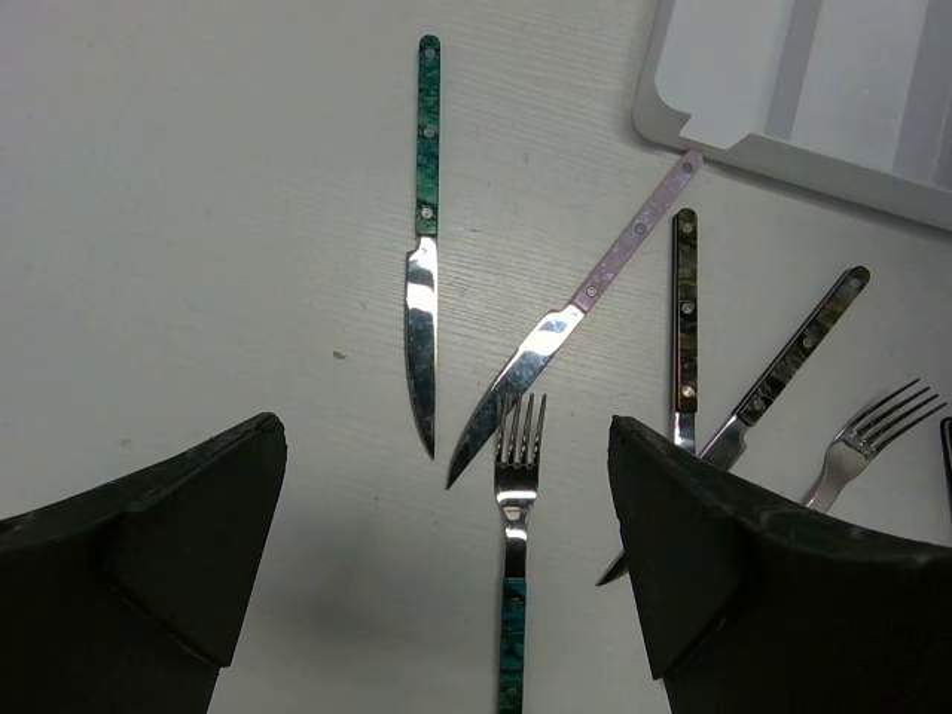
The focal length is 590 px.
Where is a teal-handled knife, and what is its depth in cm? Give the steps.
Position in the image: (421, 261)
Opposite edges: (419, 434), (424, 36)
Apparent size = √((424 - 419)² + (434 - 36)²) = 398 px
Real size ≈ 22.3 cm
Distance = focal length · real size / apparent size = 590 · 22.3 / 398 = 33.1 cm
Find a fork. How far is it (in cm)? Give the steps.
Position in the image: (867, 435)
Opposite edges: (848, 423), (875, 454)
Apparent size = √((875 - 848)² + (454 - 423)²) = 41 px
Real size ≈ 2.4 cm
Distance = focal length · real size / apparent size = 590 · 2.4 / 41 = 34.5 cm
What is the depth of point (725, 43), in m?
0.34
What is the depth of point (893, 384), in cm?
33.5
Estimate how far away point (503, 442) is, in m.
0.32
